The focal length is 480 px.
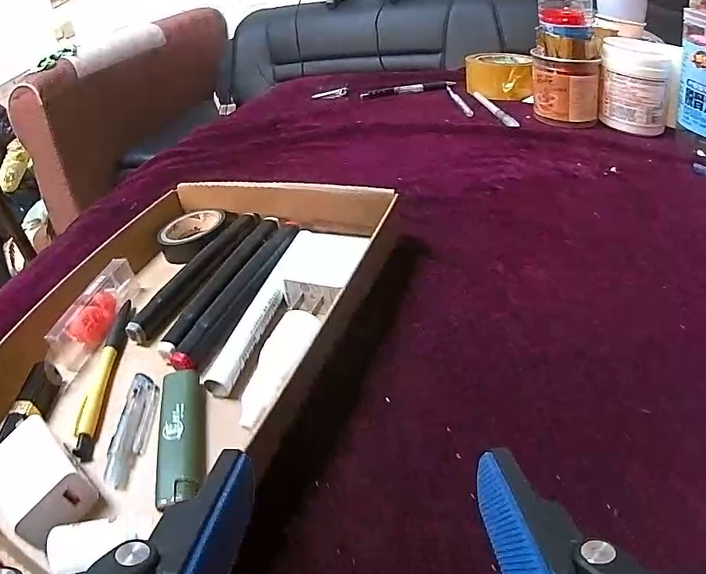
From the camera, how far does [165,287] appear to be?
297 millimetres

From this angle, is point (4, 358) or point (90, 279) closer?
point (4, 358)

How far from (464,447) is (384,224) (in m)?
0.145

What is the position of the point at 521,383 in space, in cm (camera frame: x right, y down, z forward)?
(8.1, 4.5, 21.9)

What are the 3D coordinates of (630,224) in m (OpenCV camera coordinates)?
(0.207, -0.051, 0.317)

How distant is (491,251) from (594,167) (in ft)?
0.592

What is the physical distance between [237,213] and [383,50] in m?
1.289

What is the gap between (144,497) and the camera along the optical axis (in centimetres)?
19.0

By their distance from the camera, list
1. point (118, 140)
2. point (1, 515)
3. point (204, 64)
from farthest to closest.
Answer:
point (204, 64)
point (118, 140)
point (1, 515)

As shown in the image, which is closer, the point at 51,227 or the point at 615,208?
the point at 615,208

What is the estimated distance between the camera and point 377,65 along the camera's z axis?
1.455m

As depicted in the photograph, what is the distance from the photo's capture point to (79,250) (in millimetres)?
401

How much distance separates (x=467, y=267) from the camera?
29.8cm

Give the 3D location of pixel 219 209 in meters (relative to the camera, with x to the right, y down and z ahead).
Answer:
(-0.107, -0.063, 0.375)

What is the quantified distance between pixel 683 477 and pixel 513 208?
237mm

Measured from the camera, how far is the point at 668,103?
433 millimetres

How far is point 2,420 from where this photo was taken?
240mm

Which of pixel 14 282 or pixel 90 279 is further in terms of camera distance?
pixel 14 282

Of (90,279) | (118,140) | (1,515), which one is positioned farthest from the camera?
(118,140)

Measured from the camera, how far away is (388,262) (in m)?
0.314

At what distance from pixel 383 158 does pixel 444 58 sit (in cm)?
113.2

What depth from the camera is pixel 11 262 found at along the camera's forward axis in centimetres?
148.6

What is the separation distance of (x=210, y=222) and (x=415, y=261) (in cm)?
16.9
